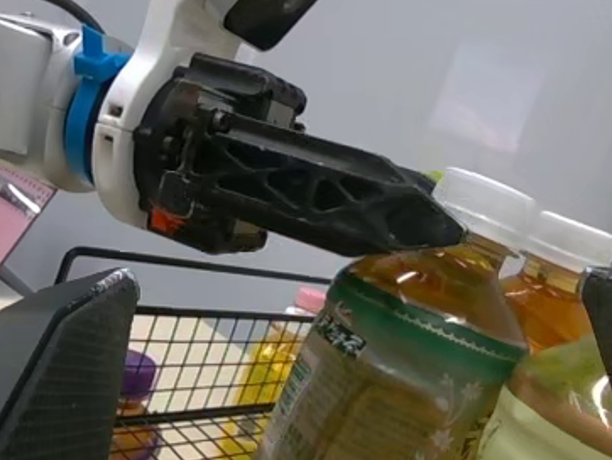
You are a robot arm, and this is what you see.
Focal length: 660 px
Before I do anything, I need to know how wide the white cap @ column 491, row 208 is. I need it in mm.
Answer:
16 millimeters
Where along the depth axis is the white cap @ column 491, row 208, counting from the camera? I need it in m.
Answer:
0.185 meters
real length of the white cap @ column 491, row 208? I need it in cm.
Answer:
2.9 centimeters
